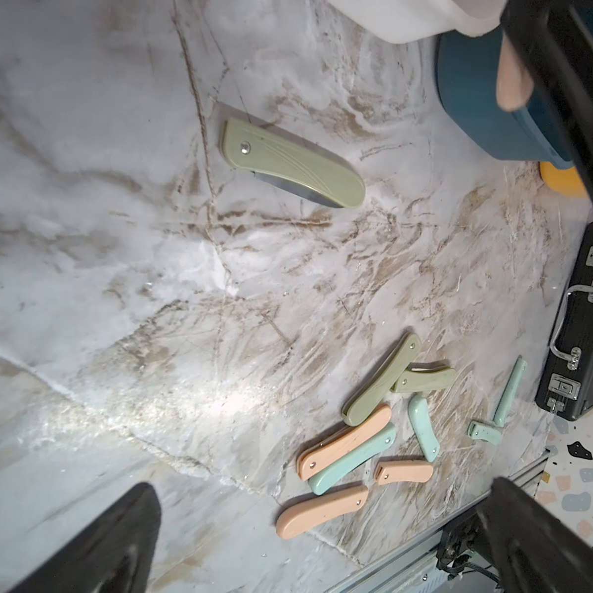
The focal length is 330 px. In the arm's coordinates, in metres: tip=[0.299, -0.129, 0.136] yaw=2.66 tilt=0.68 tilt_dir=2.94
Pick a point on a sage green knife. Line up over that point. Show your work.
Sage green knife: at (284, 163)
Where the gripper would land: (188, 350)
Offset right in the picture ≈ 0.061 m
Offset up in the picture ≈ 0.094 m
Picture right, in the arm's axes = (cos(yaw), sin(yaw)) = (cos(2.66), sin(2.66)) = (-0.886, 0.463)
Picture up, in the arm's axes = (-sin(yaw), cos(yaw)) = (-0.463, -0.886)
Move = offset right × picture right + offset up × picture up = 0.061 × (-0.886, 0.463) + 0.094 × (-0.463, -0.886) = (-0.098, -0.055) m
New position = tip + move = (0.299, -0.129) + (-0.098, -0.055) = (0.201, -0.184) m
Length of the move = √((-0.098)² + (-0.055)²) = 0.112 m
Lined up before moving (within 0.02 m)? 0.112 ≥ 0.02, so no
